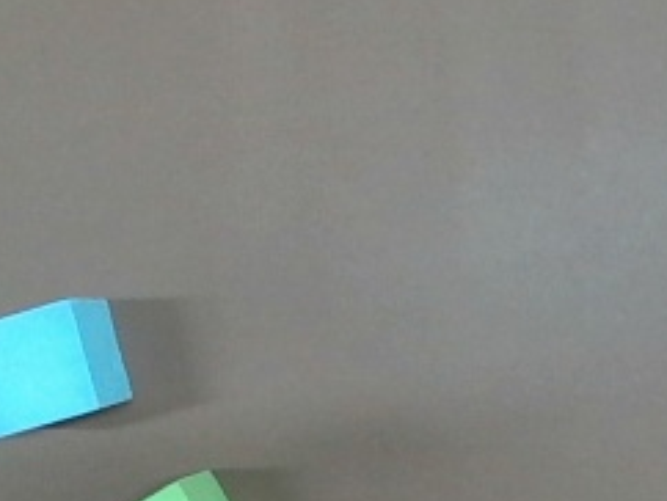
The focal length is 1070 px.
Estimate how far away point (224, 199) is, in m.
0.597
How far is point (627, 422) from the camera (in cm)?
58.9
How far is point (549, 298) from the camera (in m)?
0.591
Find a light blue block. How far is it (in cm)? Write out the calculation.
Pixel: (45, 367)
Opposite edges: (32, 310), (61, 422)
Apparent size = √((61 − 32)² + (422 − 310)²) = 116 px
True size ≈ 5.8 cm
Depth = focal length × true size ÷ apparent size = 1070 × 5.8 ÷ 116 = 53.5 cm
